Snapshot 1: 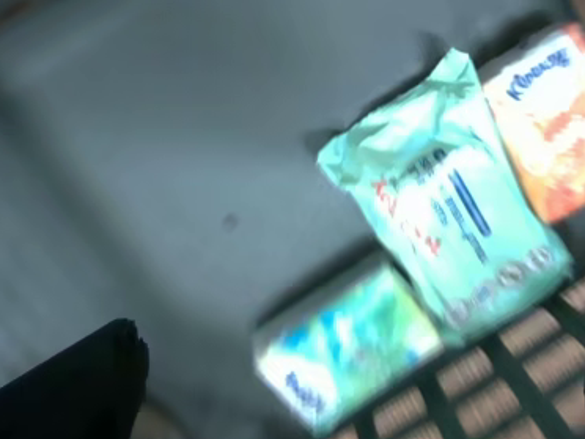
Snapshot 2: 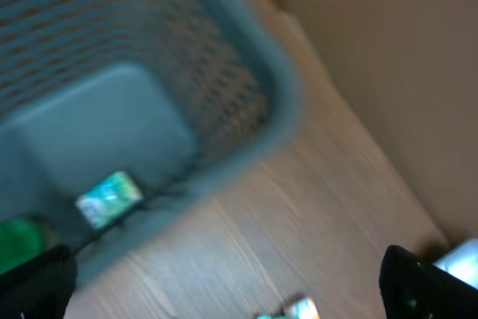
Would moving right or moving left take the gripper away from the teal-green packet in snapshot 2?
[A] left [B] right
B
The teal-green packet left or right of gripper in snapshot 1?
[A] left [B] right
B
